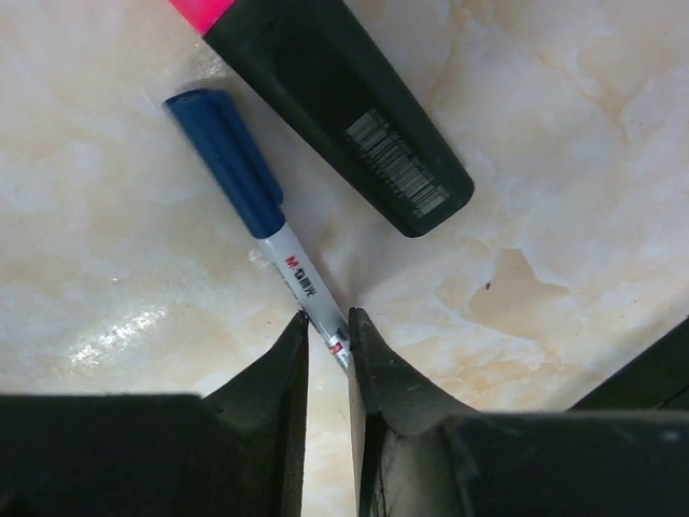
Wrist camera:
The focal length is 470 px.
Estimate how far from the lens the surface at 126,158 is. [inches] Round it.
Looks like 5 in.

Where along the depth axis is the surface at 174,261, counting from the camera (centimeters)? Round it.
Approximately 14 cm.

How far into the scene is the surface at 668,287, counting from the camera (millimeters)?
Close to 159 mm.

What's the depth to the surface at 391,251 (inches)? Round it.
It's 6 in away.

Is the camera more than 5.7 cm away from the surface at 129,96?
Yes.

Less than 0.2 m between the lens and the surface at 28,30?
Yes.

